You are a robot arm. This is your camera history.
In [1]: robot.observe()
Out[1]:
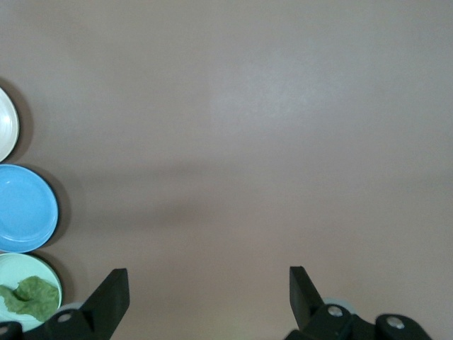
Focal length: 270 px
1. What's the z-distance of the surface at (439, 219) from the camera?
0.613 m
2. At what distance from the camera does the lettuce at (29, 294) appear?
0.634 m
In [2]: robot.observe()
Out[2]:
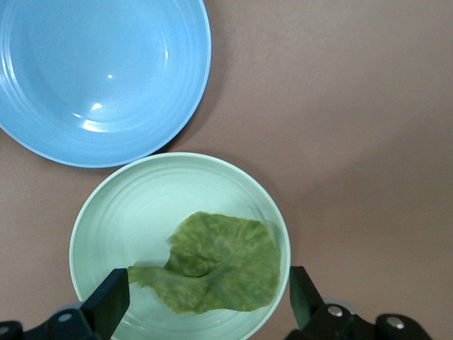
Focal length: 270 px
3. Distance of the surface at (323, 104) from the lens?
0.259 m
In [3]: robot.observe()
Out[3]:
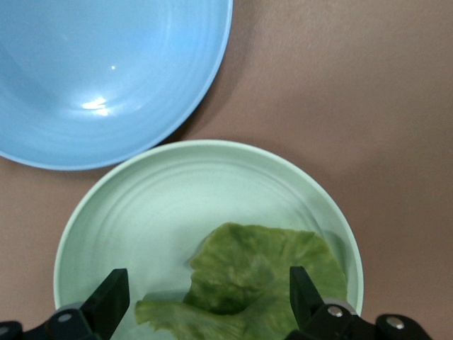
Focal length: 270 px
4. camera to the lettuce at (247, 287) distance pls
0.190 m
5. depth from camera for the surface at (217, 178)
0.183 m
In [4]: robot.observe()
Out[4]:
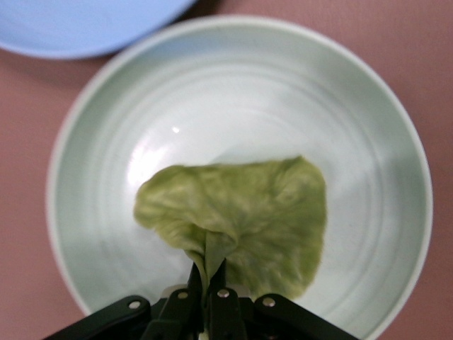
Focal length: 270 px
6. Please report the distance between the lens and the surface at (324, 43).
0.134 m
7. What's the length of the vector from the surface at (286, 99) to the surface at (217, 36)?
0.049 m
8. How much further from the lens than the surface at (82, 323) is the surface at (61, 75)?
0.069 m
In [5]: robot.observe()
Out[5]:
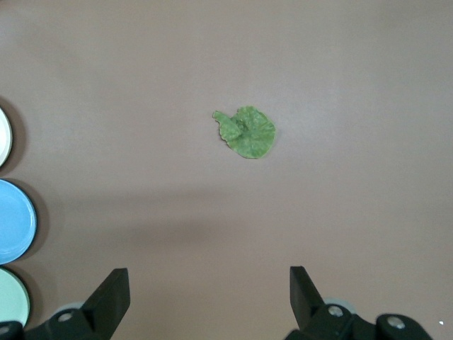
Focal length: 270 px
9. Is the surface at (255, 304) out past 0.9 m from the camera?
no
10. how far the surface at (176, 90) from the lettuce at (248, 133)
0.184 m
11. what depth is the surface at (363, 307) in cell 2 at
0.288 m
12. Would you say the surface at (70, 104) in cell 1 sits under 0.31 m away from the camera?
no
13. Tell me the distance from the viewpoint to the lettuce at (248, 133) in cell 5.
0.601 m
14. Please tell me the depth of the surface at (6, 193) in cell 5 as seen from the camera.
0.615 m
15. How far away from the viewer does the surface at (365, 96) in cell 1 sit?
0.569 m
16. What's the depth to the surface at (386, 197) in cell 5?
0.606 m
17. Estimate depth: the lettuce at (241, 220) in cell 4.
0.148 m
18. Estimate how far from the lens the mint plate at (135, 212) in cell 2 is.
0.260 m
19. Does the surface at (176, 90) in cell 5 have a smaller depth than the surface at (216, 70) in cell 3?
no
